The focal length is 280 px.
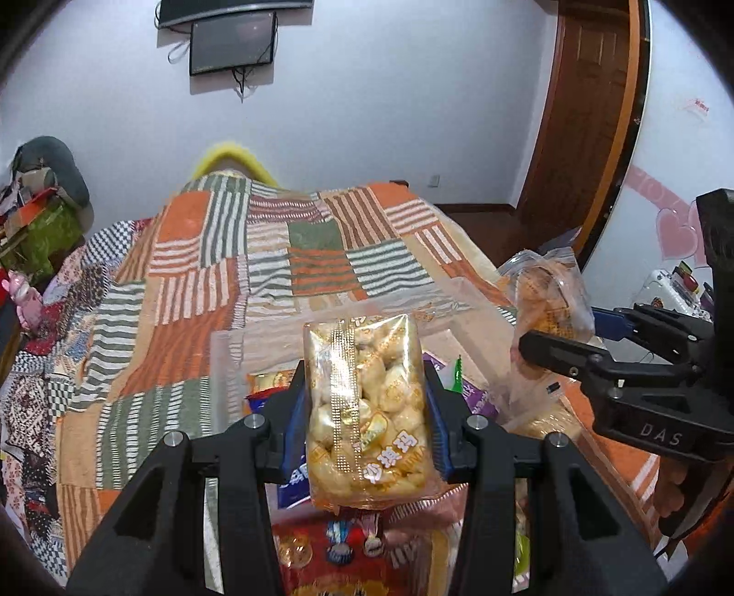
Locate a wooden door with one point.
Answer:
[592,119]

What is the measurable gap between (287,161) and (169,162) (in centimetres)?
63.4

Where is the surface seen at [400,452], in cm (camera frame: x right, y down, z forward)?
(1.2, 5.6, 9.0)

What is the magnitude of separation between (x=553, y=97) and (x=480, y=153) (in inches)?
30.92

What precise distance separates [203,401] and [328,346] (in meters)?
0.217

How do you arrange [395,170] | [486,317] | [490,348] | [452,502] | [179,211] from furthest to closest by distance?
1. [395,170]
2. [179,211]
3. [486,317]
4. [490,348]
5. [452,502]

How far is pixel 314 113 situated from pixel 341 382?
146.3 centimetres

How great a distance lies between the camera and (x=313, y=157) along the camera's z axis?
1.348 meters

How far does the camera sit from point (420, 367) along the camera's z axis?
105 millimetres

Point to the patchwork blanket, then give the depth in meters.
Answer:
(220, 274), 0.451 meters

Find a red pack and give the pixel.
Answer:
(348,564)

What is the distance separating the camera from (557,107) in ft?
4.288

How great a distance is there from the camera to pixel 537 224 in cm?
181.9

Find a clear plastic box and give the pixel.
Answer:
[225, 366]

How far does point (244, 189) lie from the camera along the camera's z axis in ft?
2.170

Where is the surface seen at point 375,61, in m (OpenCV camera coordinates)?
(0.034, -1.206, 1.069)

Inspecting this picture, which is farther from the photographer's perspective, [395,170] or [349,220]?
[395,170]

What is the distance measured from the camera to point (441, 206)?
1.863m

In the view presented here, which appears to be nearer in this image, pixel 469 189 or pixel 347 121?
pixel 347 121

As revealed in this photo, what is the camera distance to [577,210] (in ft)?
4.705

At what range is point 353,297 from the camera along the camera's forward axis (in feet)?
1.500
